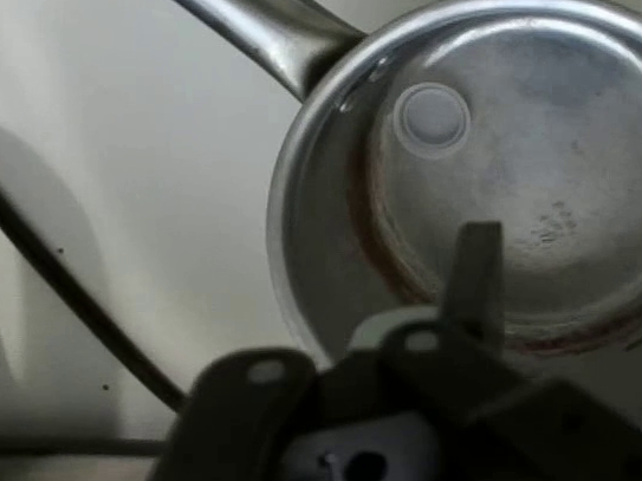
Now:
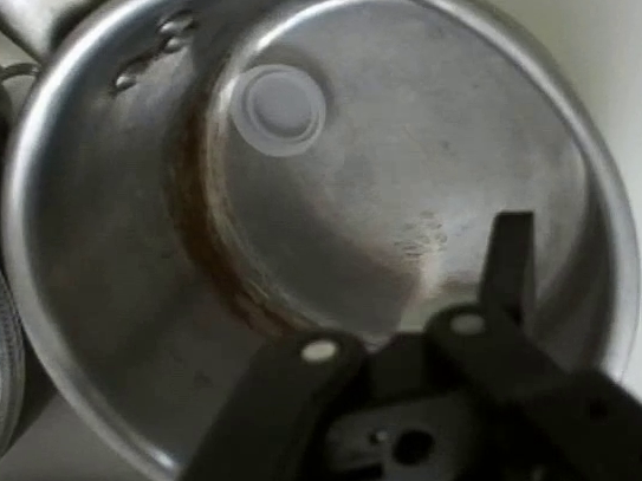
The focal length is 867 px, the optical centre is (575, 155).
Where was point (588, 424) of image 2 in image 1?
on the gripper
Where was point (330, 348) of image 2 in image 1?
on the gripper
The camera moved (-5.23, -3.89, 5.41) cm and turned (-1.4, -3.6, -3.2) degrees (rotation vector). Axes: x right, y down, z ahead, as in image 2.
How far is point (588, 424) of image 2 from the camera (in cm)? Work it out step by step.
Same point in image 1: it moves with the camera, so can't triangulate
Depth by eye ≈ 9.1 cm
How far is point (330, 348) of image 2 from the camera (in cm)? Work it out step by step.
Same point in image 1: it moves with the camera, so can't triangulate
Depth by eye ≈ 11.1 cm
